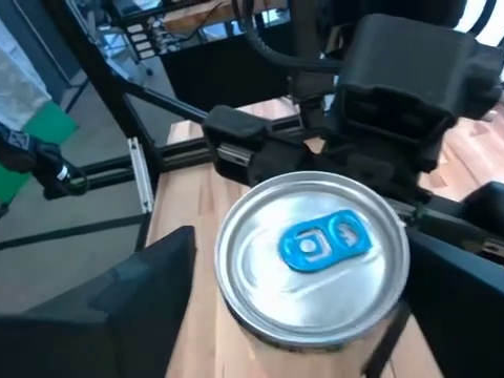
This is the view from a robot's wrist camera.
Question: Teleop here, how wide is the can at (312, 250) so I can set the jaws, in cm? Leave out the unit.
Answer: 5.1

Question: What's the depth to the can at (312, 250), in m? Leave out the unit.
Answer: 0.092

